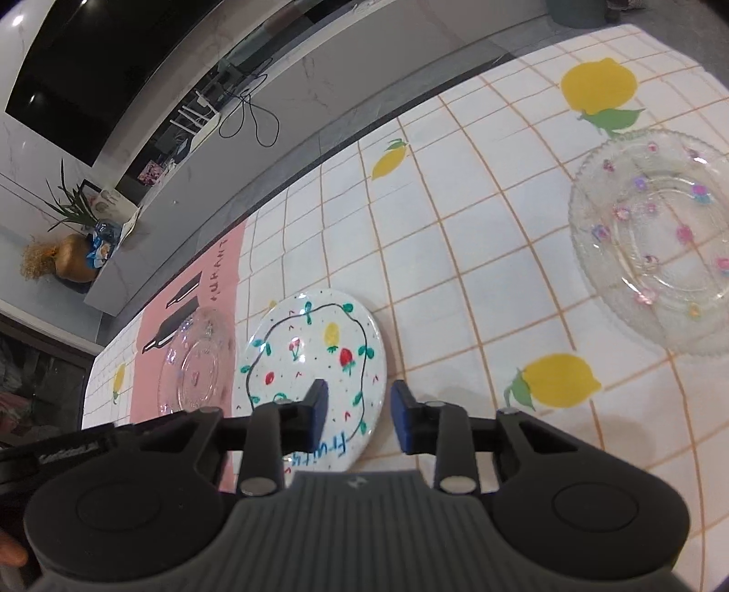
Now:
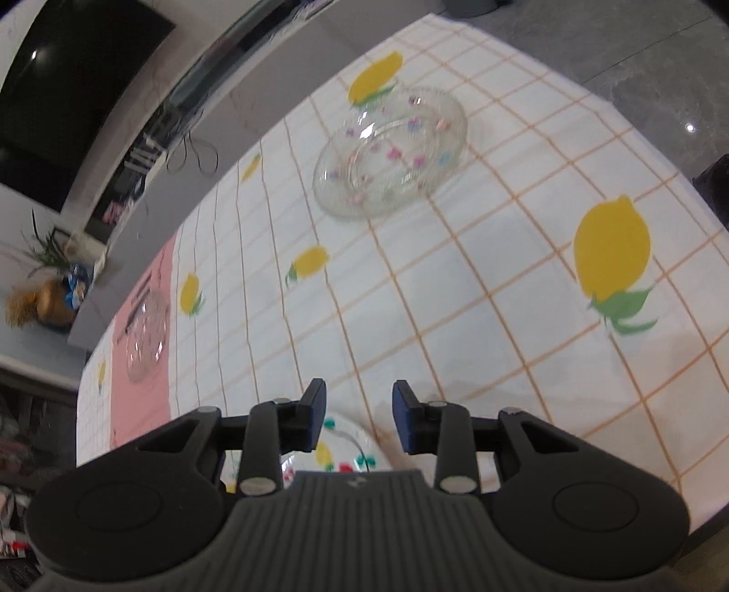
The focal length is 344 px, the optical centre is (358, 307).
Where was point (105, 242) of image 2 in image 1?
[137, 203]
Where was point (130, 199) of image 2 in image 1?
[171, 161]
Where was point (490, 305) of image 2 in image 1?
out of view
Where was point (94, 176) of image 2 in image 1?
[134, 131]
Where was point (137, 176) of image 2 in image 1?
[182, 137]
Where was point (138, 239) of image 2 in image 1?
[175, 206]
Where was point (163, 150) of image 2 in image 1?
[216, 112]
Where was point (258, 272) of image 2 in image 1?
[440, 361]
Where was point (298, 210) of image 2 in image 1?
[523, 270]
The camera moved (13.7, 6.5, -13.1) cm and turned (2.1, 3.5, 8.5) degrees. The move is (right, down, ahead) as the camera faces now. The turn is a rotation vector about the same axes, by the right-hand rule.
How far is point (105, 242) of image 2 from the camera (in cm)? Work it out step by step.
Match in image 1: (137, 203)
Lens distortion: too large to triangulate
Depth by eye: about 165.6 cm
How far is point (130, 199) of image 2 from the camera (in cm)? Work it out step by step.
Match in image 1: (171, 161)
Lens distortion: too large to triangulate
Depth by eye: about 147.9 cm
